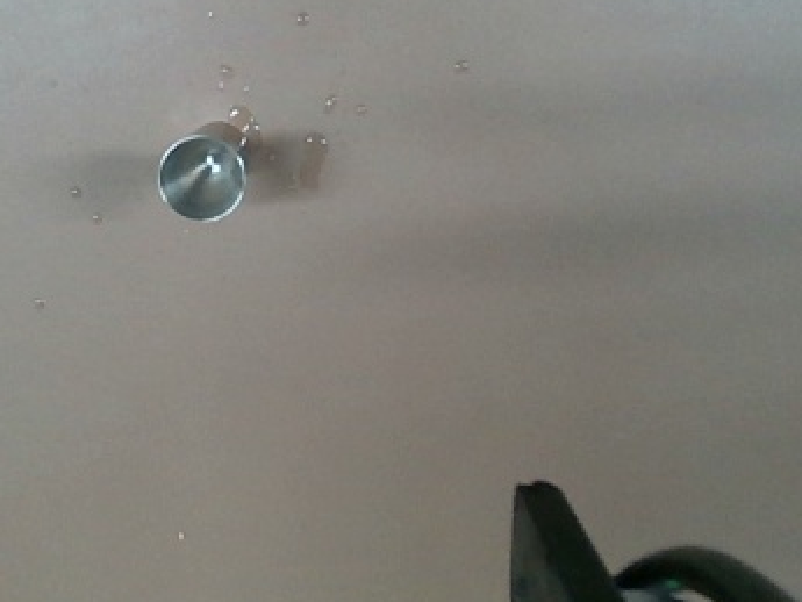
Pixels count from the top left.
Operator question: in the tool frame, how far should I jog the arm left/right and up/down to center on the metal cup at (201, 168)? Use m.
left by 0.056 metres; up by 0.039 metres

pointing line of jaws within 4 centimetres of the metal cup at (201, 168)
no

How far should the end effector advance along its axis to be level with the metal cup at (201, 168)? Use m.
0.413 metres

